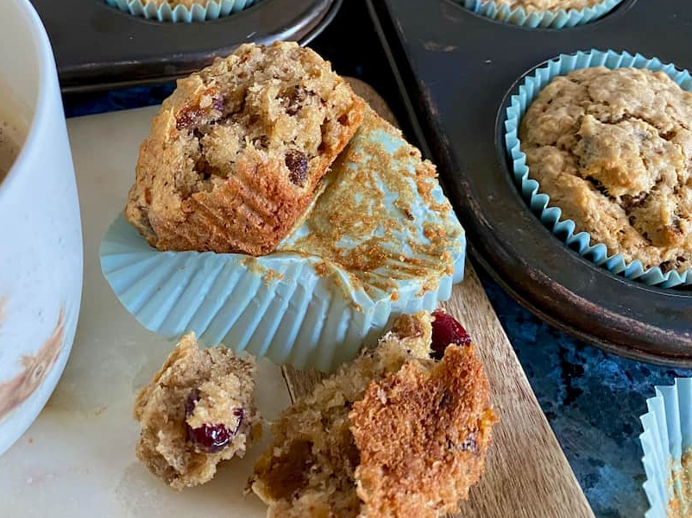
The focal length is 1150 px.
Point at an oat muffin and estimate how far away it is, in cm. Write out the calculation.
Location: (240, 150)
Opposite edges: (147, 239), (331, 69)
Apparent span = sqrt((331 - 147)^2 + (239 - 69)^2) = 251 px
Actual span: about 6.3 cm
Depth = focal length * actual span / apparent span = 1150 * 6.3 / 251 = 28.9 cm
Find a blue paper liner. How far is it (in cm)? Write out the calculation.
Location: (295, 279)
Opposite edges: (127, 307), (462, 245)
Apparent span = sqrt((462 - 127)^2 + (307 - 245)^2) = 341 px
Actual span: about 8.5 cm
Depth = focal length * actual span / apparent span = 1150 * 8.5 / 341 = 28.7 cm
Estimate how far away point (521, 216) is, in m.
0.325
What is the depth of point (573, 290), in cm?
31.0
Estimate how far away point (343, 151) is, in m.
0.304
